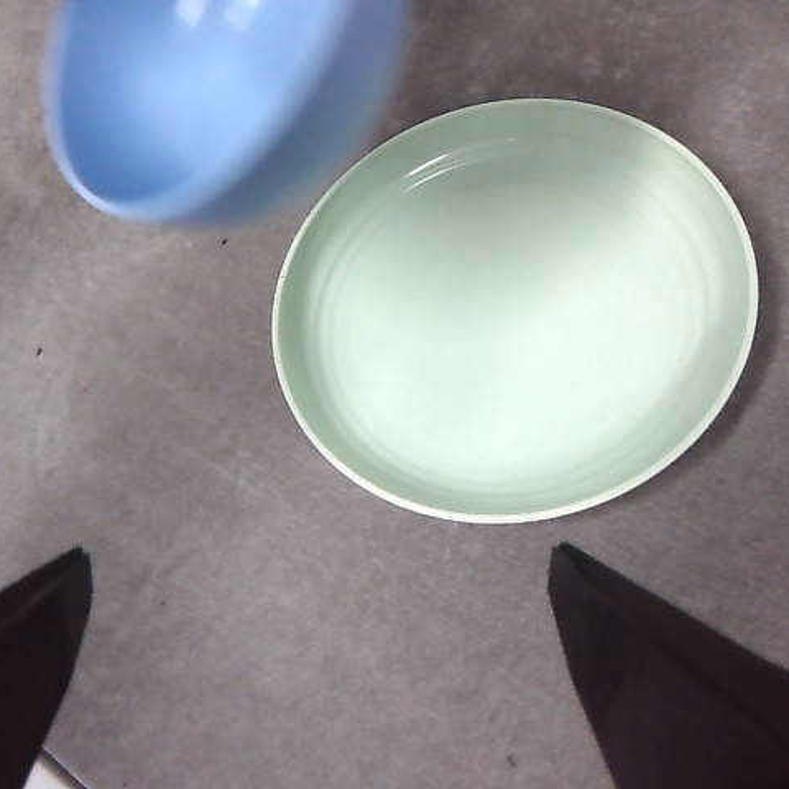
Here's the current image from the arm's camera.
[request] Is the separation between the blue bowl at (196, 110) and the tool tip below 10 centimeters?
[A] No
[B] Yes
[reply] A
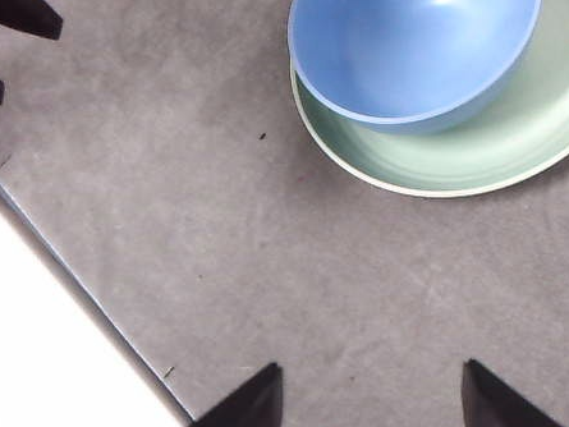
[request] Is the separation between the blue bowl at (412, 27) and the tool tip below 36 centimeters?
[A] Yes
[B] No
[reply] A
